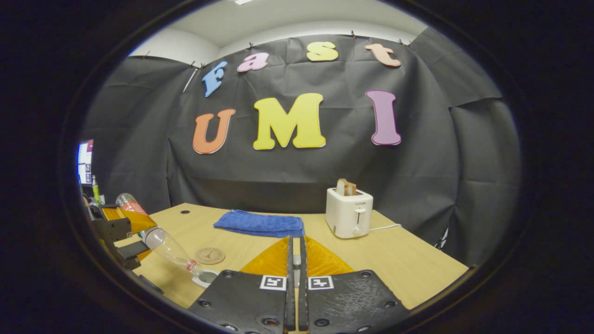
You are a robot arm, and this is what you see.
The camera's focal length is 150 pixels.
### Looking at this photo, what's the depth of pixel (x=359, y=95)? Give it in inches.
Close to 23.2 inches.

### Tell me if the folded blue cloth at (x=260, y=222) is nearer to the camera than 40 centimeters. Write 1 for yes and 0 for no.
0

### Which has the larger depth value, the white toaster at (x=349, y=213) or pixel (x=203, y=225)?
Pixel (x=203, y=225) is farther.

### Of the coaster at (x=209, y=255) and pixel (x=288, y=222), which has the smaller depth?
The coaster at (x=209, y=255) is closest.

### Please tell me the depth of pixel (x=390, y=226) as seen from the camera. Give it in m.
It's roughly 0.465 meters from the lens.

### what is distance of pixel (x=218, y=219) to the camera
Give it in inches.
Close to 23.4 inches.

